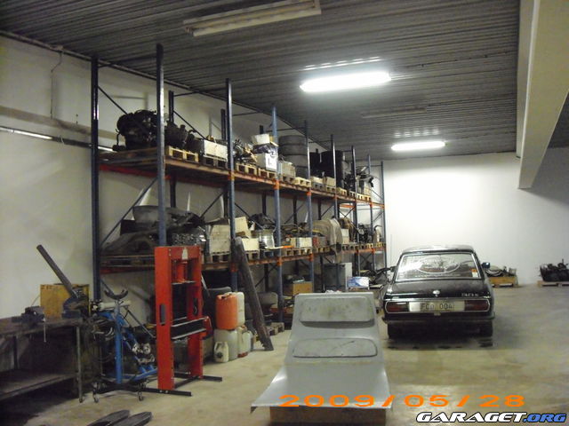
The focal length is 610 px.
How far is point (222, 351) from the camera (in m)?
8.18
